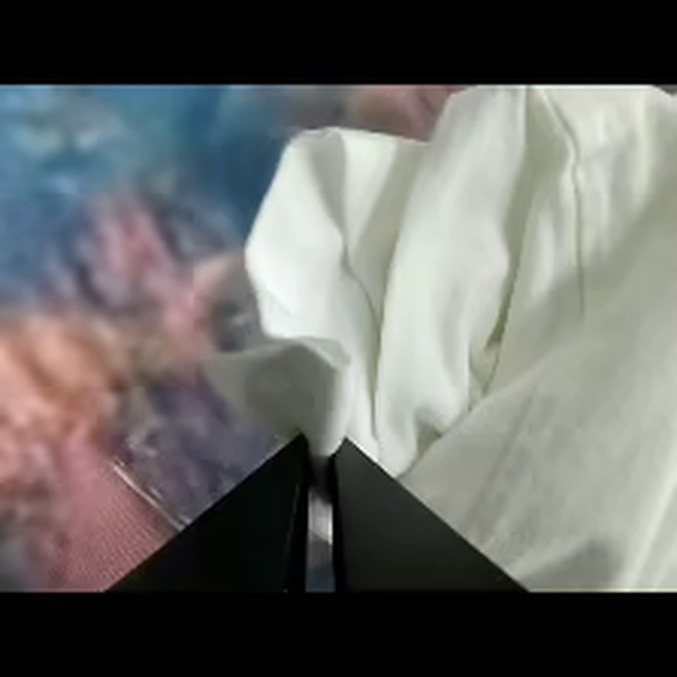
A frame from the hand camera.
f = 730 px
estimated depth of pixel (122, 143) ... 20.2 cm
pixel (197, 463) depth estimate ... 20.0 cm
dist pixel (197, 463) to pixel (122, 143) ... 9.2 cm
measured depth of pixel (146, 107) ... 20.3 cm
